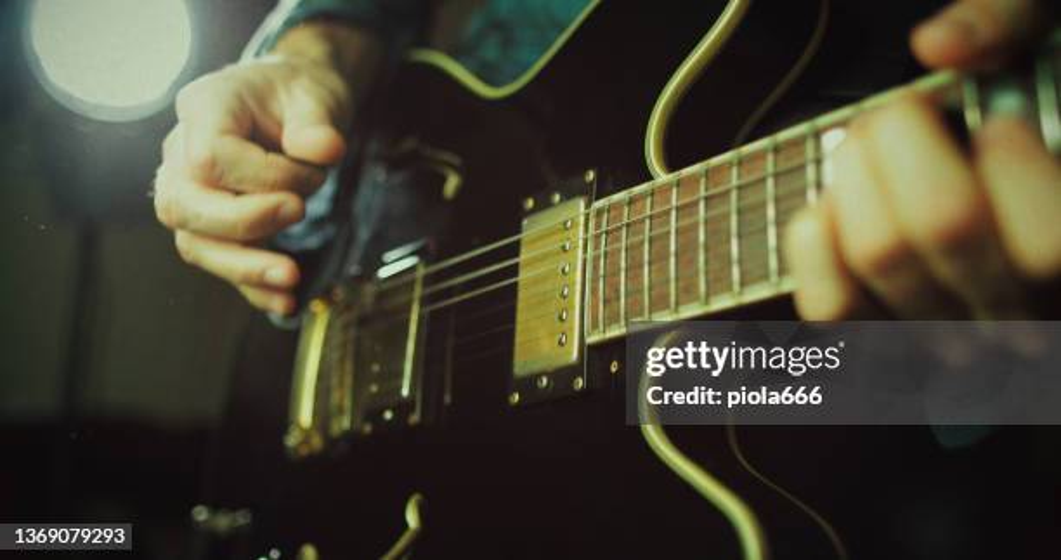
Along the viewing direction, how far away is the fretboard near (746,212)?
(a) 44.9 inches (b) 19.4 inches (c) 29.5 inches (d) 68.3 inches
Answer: (b)
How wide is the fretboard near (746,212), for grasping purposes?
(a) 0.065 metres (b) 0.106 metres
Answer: (a)
